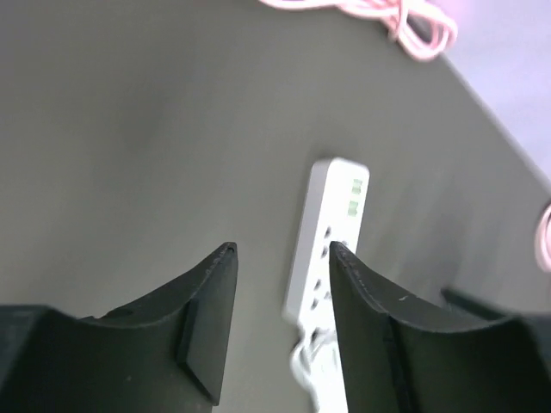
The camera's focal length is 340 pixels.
Q: the camera and the point at <181, 193> less than 0.68 m apart? Reply YES or NO.
A: YES.
Q: Which is the far one, the point at <32, 91> or the point at <228, 171>?
A: The point at <228, 171>, by depth.
Q: how far away is the strip at <338, 211> from the camera in this shot
A: Close to 0.318 m.
Q: Is it more than 0.1 m from the camera to the point at <384, 319>? Reply YES or NO.
A: NO.
Q: Give the depth of the point at <172, 163> relative to the camera.
A: About 0.280 m.
